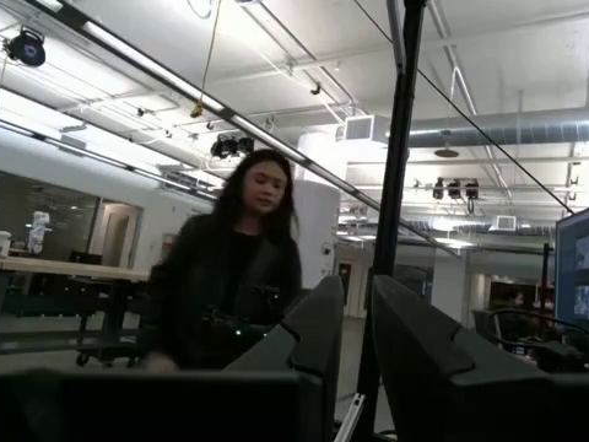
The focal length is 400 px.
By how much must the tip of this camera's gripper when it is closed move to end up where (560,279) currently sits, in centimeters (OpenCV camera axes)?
(94.3, 19.2, 126.7)

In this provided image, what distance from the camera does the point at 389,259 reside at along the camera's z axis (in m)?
0.819

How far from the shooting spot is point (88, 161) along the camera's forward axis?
476.7 cm

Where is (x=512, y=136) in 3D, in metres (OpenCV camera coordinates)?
(1.771, -0.683, 3.125)

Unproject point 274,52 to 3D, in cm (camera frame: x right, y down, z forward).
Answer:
(-16.4, -139.7, 331.7)

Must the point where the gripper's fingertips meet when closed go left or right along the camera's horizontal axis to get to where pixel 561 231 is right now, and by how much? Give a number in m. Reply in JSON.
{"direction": "right", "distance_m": 0.967}

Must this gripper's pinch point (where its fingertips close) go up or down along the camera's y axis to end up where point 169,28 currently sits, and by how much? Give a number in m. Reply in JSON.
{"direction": "up", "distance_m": 1.537}

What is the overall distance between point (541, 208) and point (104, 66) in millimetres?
5219

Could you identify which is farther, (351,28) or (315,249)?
(315,249)

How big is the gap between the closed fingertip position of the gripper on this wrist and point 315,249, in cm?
383.4

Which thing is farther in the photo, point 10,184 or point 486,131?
point 10,184

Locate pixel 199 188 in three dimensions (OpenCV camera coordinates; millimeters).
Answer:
(-1224, -420, 5256)

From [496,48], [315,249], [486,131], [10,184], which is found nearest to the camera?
[496,48]

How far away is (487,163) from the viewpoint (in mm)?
4338

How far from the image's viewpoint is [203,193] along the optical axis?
528.2cm

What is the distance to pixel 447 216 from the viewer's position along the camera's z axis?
4.772 metres

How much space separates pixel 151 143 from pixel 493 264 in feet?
14.898

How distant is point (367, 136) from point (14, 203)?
373.4cm

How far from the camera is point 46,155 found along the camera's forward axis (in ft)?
15.010

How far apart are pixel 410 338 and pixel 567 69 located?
12.017 feet

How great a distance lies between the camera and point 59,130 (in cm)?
465.4

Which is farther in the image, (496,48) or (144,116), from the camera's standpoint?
(144,116)

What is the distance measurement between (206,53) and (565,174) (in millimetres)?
3961

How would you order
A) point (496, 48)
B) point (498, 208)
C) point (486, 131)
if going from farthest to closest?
1. point (498, 208)
2. point (486, 131)
3. point (496, 48)

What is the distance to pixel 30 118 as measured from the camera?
453.7 centimetres

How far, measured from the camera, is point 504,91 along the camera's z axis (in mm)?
3229

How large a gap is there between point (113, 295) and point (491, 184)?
4389mm
